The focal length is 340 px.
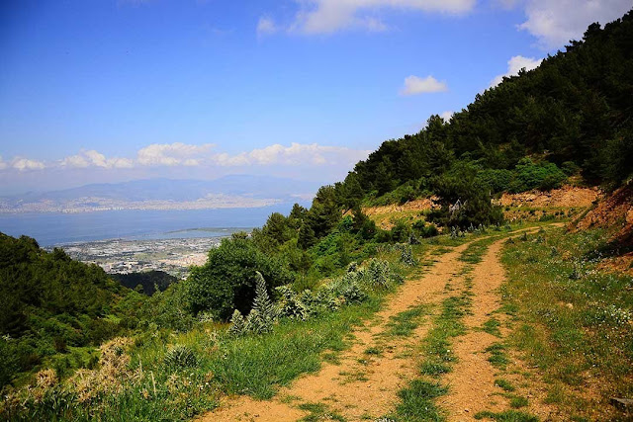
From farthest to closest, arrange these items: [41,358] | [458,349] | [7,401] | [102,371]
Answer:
[41,358] → [458,349] → [102,371] → [7,401]

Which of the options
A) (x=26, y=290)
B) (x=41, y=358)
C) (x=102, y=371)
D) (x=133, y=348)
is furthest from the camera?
(x=26, y=290)

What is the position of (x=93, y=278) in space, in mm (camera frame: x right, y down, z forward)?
(-42886, 12932, 65938)

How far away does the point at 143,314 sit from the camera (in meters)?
55.8

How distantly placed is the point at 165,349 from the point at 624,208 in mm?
21344

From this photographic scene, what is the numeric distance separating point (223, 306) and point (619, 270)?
792 inches

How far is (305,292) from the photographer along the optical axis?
13477mm

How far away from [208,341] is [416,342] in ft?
19.9

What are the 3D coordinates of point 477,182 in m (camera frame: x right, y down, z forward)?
(19.96, -3.56, 42.59)

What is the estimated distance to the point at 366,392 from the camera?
7281 millimetres

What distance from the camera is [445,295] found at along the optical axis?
48.5 ft

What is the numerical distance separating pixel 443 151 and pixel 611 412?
165 ft

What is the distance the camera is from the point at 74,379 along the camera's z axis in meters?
7.14

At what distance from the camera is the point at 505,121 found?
5047 cm

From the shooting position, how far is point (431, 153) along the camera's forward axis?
5316 cm

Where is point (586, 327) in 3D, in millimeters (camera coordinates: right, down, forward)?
(7006, 3034, 8914)

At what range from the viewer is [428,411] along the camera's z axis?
6.29 metres

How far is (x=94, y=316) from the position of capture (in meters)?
51.4

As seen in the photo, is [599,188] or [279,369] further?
[599,188]

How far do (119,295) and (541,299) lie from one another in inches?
2944

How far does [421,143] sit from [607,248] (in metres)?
48.1

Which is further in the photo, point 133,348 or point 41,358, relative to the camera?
point 41,358

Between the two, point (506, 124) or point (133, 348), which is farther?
point (506, 124)
